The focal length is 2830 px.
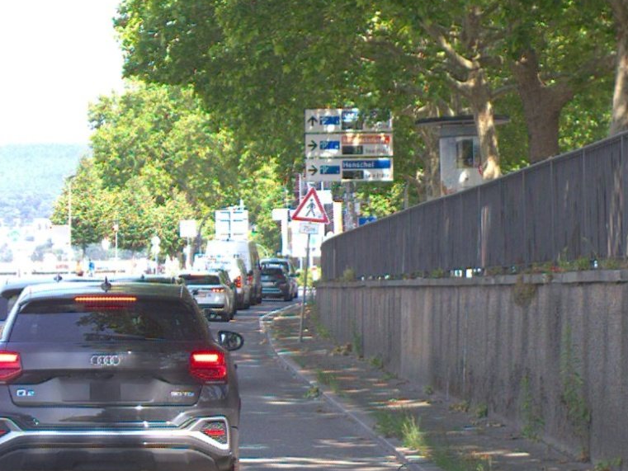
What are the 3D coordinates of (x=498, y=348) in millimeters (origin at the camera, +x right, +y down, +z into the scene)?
(1950, 1194, 30081)

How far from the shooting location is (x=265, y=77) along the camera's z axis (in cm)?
6197

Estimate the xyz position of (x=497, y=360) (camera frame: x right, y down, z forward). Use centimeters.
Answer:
(194, 131, 3005)

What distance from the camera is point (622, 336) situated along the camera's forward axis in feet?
69.6

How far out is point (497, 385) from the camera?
29974mm

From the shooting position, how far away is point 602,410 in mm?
21519

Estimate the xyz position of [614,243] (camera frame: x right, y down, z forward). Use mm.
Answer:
(2399, 69, 22723)

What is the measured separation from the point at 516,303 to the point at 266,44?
33157 mm

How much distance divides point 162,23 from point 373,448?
3774 cm

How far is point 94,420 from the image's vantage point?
17.9 metres

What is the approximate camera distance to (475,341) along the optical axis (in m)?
32.6

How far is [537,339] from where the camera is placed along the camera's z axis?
1050 inches

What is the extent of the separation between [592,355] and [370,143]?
46.1 m

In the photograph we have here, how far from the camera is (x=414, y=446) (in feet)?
81.4

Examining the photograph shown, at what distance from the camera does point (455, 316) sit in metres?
35.2
